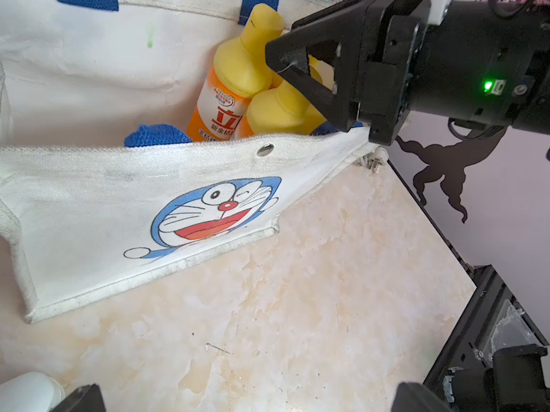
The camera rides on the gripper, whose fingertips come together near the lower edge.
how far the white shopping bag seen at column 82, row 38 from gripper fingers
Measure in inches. 9.8 inches
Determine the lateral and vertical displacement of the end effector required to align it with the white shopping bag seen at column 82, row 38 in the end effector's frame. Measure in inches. 4.6 inches to the left and 3.8 inches up
